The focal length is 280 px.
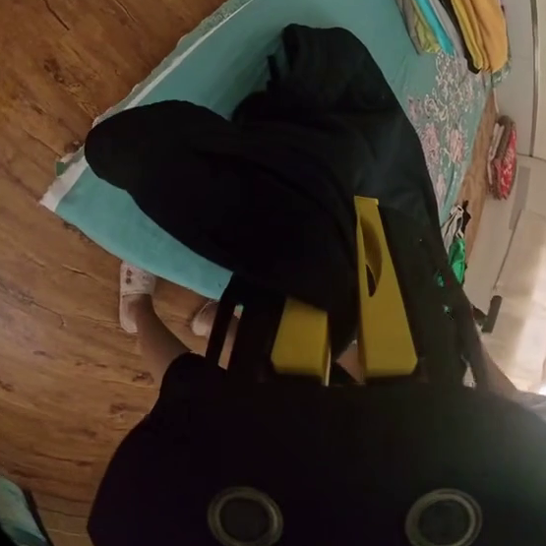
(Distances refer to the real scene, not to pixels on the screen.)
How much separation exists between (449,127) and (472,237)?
1108 millimetres

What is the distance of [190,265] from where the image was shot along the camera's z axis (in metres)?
0.312

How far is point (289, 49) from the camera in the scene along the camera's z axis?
10.13 inches

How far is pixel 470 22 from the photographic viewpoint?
26.4 centimetres

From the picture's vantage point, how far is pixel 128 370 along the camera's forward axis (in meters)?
0.834

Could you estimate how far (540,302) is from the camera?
1.304 m

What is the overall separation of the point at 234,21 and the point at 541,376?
2268 millimetres

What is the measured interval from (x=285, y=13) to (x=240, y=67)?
0.357 feet

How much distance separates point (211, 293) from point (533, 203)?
2.367 meters

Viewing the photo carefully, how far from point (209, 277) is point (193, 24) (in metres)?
0.704

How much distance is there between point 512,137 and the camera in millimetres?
1275

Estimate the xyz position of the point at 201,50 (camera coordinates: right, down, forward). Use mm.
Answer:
(-91, -218, 226)

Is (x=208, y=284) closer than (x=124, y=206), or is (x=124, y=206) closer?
(x=124, y=206)

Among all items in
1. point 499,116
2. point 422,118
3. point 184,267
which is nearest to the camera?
point 184,267

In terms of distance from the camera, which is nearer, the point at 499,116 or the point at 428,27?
the point at 428,27

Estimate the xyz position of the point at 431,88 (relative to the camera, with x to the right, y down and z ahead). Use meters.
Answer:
(0.428, -0.511, 0.562)

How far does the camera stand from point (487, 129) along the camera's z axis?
3.999 ft

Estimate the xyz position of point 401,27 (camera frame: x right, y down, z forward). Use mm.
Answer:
(260, -543, 401)

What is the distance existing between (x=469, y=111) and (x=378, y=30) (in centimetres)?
88.4

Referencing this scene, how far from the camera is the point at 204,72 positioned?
0.783ft

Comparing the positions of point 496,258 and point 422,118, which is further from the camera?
point 496,258

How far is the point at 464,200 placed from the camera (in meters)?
1.137

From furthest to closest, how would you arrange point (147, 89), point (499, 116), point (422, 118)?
point (499, 116) → point (422, 118) → point (147, 89)
